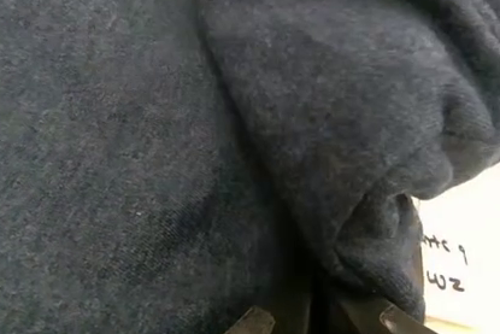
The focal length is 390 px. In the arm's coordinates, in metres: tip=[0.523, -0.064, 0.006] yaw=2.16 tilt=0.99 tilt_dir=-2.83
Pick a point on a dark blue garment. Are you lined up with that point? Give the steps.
Dark blue garment: at (358, 270)
Spot straight below the gripper: (310, 275)
Gap right in the image ≈ -0.003 m
Gap up in the image ≈ -0.010 m
Image right, in the arm's axes = (cos(yaw), sin(yaw)) = (cos(2.16), sin(2.16)) = (-0.556, 0.831)
Image up, in the arm's axes = (-sin(yaw), cos(yaw)) = (-0.831, -0.556)
Move = gap right * image right + gap up * image up = -0.003 * (-0.556, 0.831) + (-0.010) * (-0.831, -0.556) = (0.010, 0.003) m
Target = tip + move = (0.523, -0.064) + (0.010, 0.003) = (0.533, -0.061) m
Distance to move = sqrt(0.010^2 + 0.003^2) = 0.010 m
Lined up (within 0.02 m)? 0.010 < 0.02, so yes
